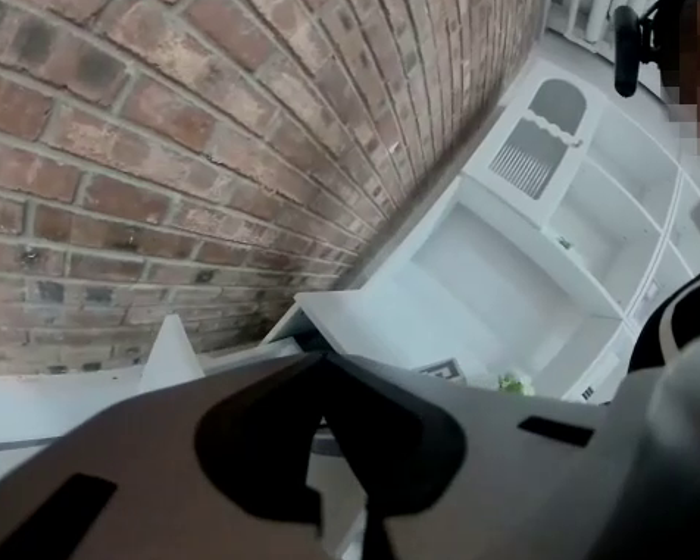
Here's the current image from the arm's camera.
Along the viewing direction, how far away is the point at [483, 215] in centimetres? Approximately 79.7 centimetres.
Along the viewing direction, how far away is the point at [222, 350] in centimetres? Approximately 65.5 centimetres.
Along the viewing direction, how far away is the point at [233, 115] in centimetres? Approximately 20.2 centimetres.
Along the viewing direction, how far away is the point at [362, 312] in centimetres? Approximately 62.8 centimetres.
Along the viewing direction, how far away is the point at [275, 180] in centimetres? Approximately 33.1 centimetres.
